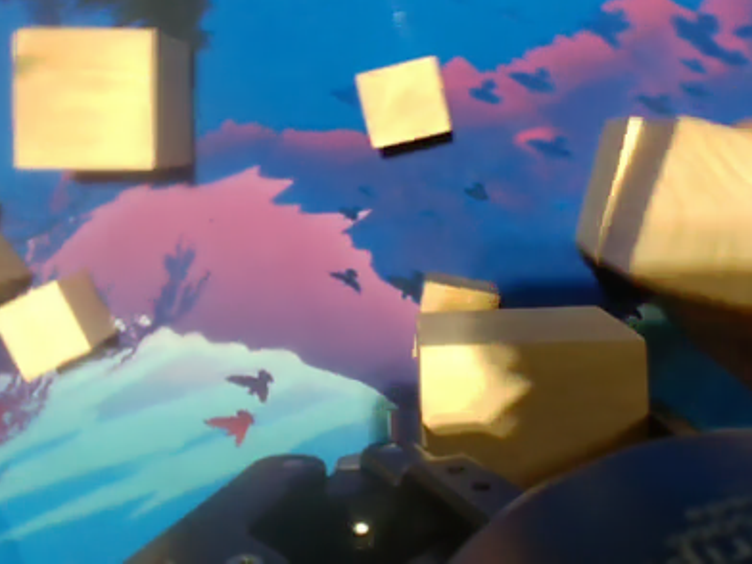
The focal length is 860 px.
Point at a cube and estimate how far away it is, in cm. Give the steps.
Pixel: (102, 77)
Endpoints: (14, 99), (190, 99)
Apparent size = 190 - 14 = 176 px
Physical size ≈ 6.5 cm
Distance from the camera = focal length · physical size / apparent size = 860 · 6.5 / 176 = 31.8 cm
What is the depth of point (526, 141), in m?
0.351
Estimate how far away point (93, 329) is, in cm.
34.7
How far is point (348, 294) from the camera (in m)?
0.361
